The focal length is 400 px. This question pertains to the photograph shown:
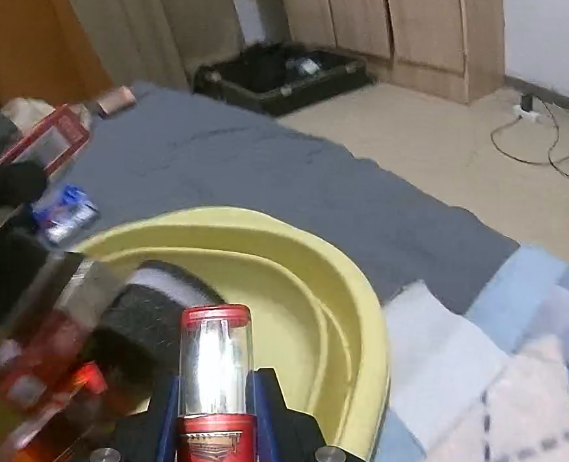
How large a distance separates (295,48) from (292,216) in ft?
5.948

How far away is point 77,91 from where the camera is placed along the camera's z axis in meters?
1.499

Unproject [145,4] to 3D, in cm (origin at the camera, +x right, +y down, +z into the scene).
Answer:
(-59.0, -109.0, 158.8)

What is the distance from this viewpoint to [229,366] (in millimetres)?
119

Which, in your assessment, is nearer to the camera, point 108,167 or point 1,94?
point 108,167

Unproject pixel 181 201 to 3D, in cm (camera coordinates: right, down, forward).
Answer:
(-9.1, -2.7, 34.8)

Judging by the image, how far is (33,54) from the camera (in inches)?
50.91

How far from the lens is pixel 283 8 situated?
1975mm

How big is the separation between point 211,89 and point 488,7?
133.3cm

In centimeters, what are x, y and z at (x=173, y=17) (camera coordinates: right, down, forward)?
(-49.1, -107.2, 173.3)

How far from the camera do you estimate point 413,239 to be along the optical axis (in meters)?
0.262

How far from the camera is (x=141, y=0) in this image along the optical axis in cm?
156.9

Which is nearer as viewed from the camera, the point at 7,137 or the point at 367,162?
the point at 367,162

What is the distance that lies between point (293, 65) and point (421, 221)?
1.571m

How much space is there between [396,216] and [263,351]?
0.450ft

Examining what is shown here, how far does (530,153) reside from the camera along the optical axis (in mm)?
1185

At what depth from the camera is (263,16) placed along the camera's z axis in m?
2.115

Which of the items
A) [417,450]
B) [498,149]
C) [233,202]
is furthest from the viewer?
[498,149]

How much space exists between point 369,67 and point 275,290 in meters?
1.823

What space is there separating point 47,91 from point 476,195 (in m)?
1.631

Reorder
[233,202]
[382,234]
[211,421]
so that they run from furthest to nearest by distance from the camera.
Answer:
[233,202], [382,234], [211,421]

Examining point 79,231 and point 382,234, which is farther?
point 79,231

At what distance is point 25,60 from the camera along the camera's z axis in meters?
1.274
